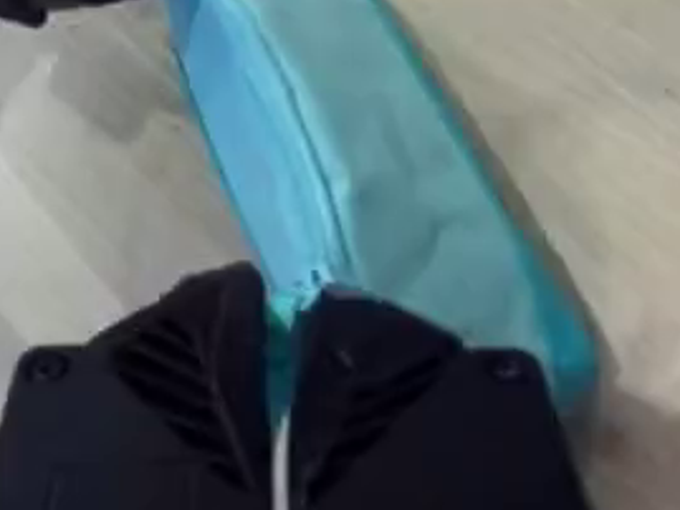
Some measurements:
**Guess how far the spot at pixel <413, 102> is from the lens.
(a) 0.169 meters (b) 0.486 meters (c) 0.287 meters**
c

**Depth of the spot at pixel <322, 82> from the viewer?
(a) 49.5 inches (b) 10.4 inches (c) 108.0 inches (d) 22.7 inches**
b

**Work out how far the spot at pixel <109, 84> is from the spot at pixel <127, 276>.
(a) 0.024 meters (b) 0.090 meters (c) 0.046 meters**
b

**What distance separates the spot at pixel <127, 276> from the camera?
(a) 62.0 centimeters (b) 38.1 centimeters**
b

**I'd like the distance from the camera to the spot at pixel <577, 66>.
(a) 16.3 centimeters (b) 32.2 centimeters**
b

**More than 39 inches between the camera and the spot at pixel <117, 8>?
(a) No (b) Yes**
a

